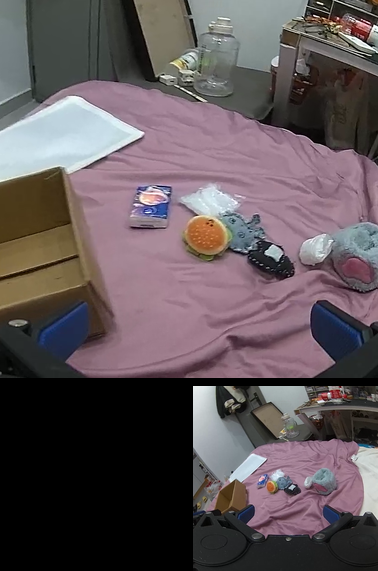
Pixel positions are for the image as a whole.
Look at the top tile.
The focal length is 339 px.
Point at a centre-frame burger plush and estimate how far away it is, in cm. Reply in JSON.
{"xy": [206, 235], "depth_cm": 41.6}
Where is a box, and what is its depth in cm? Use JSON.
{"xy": [24, 211], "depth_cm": 40.1}
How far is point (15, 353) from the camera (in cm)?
7.2
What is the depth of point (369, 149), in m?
0.959
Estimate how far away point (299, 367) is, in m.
0.341
